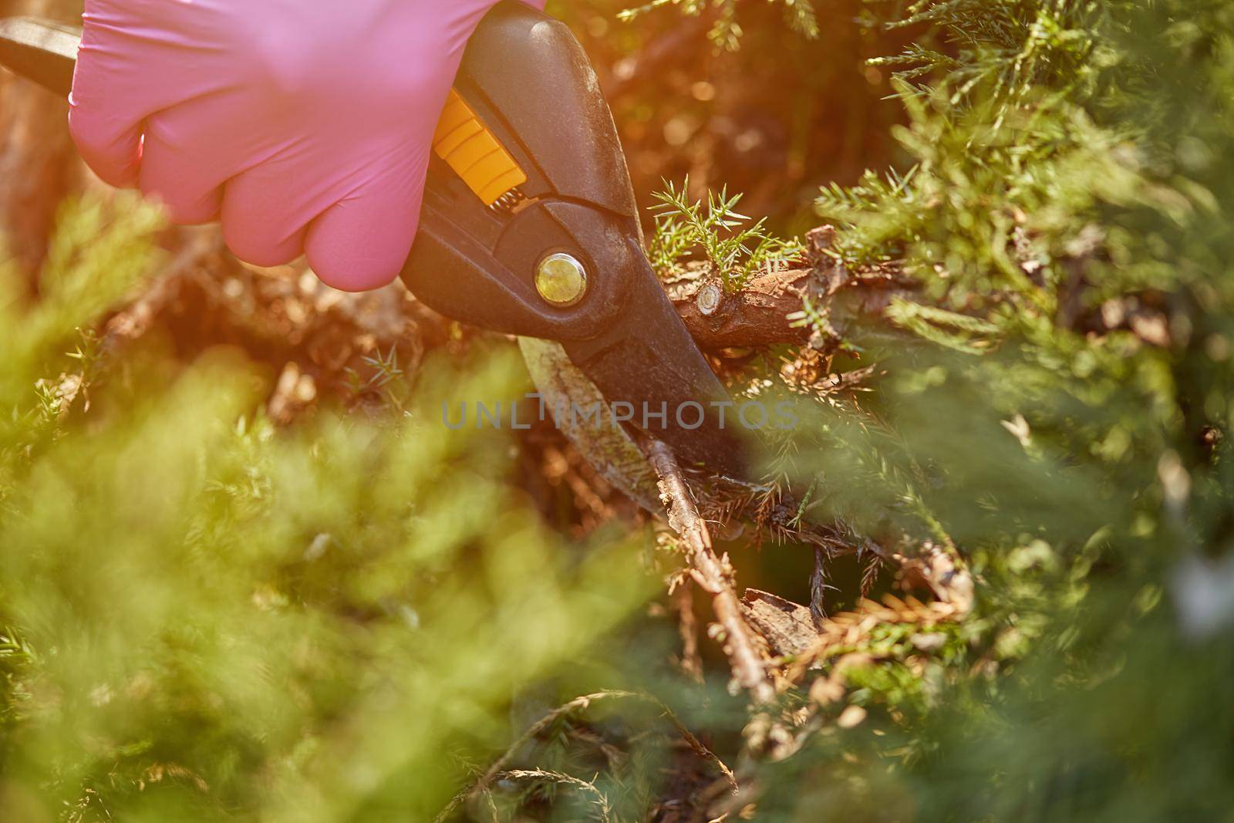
<question>please estimate depth for the bare twig at (709, 574)
Round it.</question>
<answer>roughly 0.16 m</answer>
<question>The point at (616, 622) or the yellow plastic latch, which one's closer?</question>
<answer>the yellow plastic latch</answer>
<question>In this image, which is closer: the point at (383, 654) or the point at (146, 298)?</question>
<answer>the point at (383, 654)</answer>
<question>Report the point-to-point distance between the bare twig at (709, 574) and the yellow plastic latch at (475, 152). Round it.</question>
<answer>roughly 0.10 m</answer>
<question>Estimate the distance from the camera to the point at (339, 224). Round it.</question>
<answer>roughly 0.19 m</answer>
<question>Measure how far the point at (616, 622) and the point at (146, 298) are from each other. Round it.</question>
<answer>roughly 0.17 m</answer>
